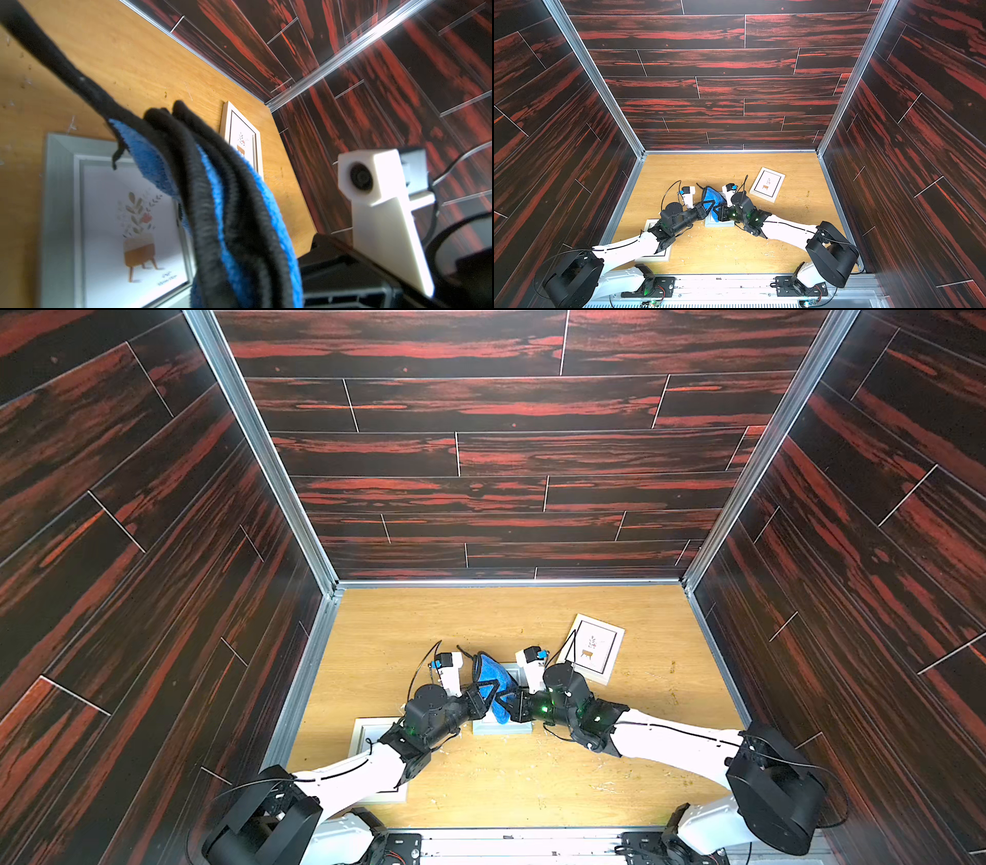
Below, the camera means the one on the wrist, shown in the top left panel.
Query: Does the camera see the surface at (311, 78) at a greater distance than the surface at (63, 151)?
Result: yes
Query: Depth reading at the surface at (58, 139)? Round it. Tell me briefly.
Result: I'd say 7 in.
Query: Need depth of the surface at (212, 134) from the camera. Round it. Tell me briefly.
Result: I'd say 3 in.
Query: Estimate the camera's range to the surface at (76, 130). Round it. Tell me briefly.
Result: 8 in, roughly.
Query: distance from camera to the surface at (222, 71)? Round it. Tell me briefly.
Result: About 23 in from the camera.
